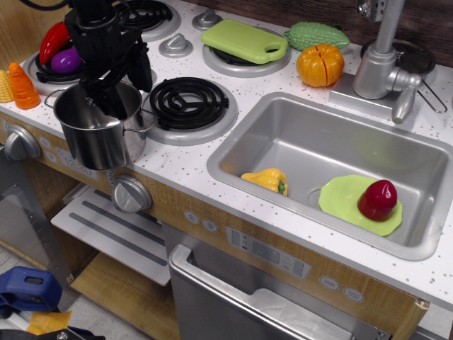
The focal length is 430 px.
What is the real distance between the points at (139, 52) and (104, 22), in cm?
7.1
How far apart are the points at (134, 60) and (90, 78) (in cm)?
6.9
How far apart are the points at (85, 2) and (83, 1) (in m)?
0.002
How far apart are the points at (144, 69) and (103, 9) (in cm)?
9.3
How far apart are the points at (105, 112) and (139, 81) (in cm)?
5.8
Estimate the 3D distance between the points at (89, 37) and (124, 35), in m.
0.055
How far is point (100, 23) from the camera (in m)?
0.409
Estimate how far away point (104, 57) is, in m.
0.439
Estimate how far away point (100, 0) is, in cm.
39.7
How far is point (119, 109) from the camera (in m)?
0.468
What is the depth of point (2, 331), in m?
0.258
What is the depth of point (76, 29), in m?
0.426
